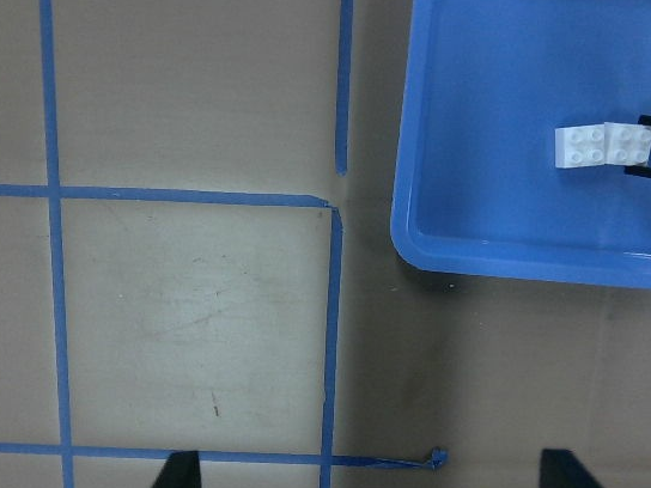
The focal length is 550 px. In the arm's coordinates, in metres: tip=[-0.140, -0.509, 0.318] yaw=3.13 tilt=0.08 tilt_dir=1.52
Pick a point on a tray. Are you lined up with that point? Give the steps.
Tray: pixel (522, 54)
Going straight down, the gripper lands at: (345, 253)
Gap right in the image ≈ 0.144 m
Gap up in the image ≈ 0.163 m
Image right, in the arm's axes = (cos(yaw), sin(yaw)) = (cos(3.13), sin(3.13)) = (-1.000, 0.012)
Image up, in the arm's axes = (-sin(yaw), cos(yaw)) = (-0.012, -1.000)
Move = gap right × image right + gap up × image up = 0.144 × (-1.000, 0.012) + 0.163 × (-0.012, -1.000) = (-0.146, -0.161) m
New position = tip + move = (-0.140, -0.509) + (-0.146, -0.161) = (-0.286, -0.670) m
Distance to move = √((-0.146)² + (-0.161)²) = 0.217 m
Lined up (within 0.02 m)? 0.217 ≥ 0.02, so no
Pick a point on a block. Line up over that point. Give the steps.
Block: pixel (578, 144)
Going straight down, the gripper lands at: (345, 253)
Gap right in the image ≈ 0.185 m
Gap up in the image ≈ 0.091 m
Image right, in the arm's axes = (cos(yaw), sin(yaw)) = (cos(3.13), sin(3.13)) = (-1.000, 0.012)
Image up, in the arm's axes = (-sin(yaw), cos(yaw)) = (-0.012, -1.000)
Move = gap right × image right + gap up × image up = 0.185 × (-1.000, 0.012) + 0.091 × (-0.012, -1.000) = (-0.186, -0.089) m
New position = tip + move = (-0.140, -0.509) + (-0.186, -0.089) = (-0.326, -0.598) m
Distance to move = √((-0.186)² + (-0.089)²) = 0.206 m
Already lined up (within 0.02 m)? 0.206 ≥ 0.02, so no
